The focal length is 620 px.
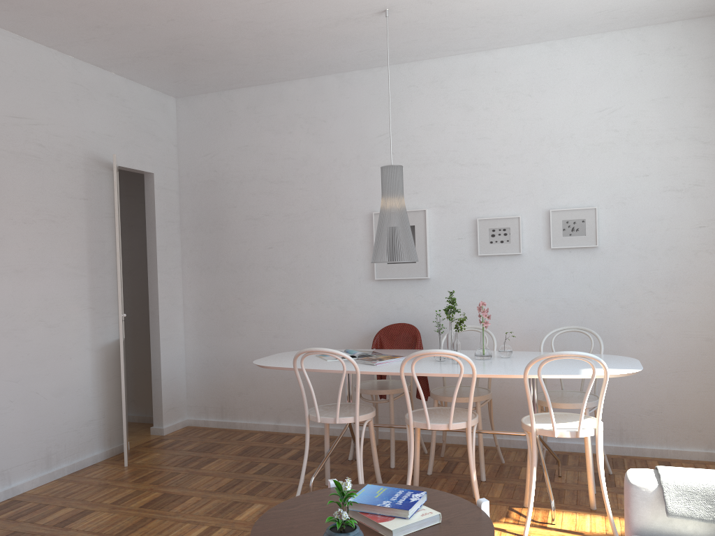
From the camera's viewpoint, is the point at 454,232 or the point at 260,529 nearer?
the point at 260,529

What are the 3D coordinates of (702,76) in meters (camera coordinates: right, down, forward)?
(2.26, -1.32, 4.05)

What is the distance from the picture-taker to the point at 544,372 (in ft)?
10.5

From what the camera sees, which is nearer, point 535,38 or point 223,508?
point 223,508

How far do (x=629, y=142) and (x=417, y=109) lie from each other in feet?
5.00

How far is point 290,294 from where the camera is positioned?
513cm

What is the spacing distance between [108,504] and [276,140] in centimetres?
300

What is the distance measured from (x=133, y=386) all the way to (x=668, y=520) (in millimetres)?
4819

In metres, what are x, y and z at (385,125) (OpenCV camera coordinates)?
(0.21, -1.19, 4.81)

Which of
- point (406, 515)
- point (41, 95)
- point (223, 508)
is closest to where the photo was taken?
point (406, 515)

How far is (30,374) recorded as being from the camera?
3987 mm

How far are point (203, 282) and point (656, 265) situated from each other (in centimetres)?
359

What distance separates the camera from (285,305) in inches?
203

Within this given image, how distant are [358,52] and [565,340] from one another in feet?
8.35

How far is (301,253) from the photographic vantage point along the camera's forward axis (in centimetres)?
508

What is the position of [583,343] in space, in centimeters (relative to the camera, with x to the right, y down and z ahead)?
(158, 45, 434)

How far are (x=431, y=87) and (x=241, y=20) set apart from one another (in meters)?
1.53

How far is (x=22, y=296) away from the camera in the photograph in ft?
12.9

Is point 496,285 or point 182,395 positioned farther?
point 182,395

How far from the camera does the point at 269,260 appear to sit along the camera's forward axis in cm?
519

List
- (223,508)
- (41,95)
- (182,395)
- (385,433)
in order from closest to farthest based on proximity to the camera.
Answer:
1. (223,508)
2. (41,95)
3. (385,433)
4. (182,395)

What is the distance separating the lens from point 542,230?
442 cm

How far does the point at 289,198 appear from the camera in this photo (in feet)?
16.8
